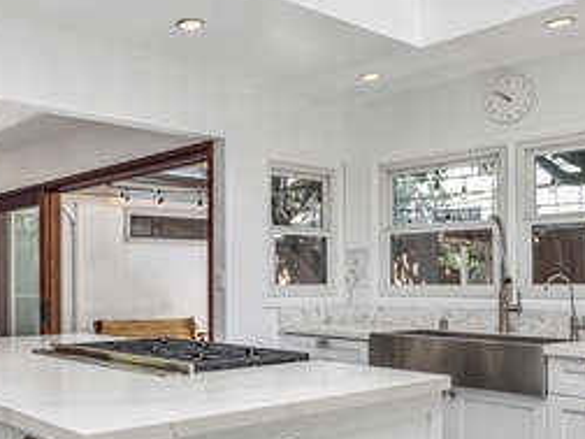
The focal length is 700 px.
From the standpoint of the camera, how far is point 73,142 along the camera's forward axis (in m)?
5.27

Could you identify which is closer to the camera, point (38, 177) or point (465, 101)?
point (465, 101)

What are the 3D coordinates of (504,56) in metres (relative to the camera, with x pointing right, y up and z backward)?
(1.03, 0.81, -3.89)

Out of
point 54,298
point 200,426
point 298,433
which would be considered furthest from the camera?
point 54,298

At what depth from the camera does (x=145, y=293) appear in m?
7.84

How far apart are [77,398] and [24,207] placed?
493 cm

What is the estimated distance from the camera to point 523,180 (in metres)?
4.11

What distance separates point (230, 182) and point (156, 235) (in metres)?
4.19

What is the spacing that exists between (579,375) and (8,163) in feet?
16.4

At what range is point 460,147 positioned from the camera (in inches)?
170

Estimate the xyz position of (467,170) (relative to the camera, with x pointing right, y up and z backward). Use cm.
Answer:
(98, 27, -439)

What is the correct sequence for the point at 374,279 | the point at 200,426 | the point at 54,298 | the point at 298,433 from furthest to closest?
the point at 54,298 → the point at 374,279 → the point at 298,433 → the point at 200,426

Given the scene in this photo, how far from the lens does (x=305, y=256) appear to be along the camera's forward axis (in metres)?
4.61

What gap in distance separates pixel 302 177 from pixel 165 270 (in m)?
3.93

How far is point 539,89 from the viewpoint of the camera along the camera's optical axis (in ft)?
13.2

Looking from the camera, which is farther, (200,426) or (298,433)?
(298,433)

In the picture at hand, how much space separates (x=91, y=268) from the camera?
739 cm

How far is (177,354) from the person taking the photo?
2.30m

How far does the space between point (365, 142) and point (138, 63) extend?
1707 mm

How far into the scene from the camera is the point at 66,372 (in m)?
2.00

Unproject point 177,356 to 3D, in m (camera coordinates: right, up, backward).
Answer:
(-0.38, -0.45, -2.23)

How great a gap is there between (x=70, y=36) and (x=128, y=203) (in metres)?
4.71
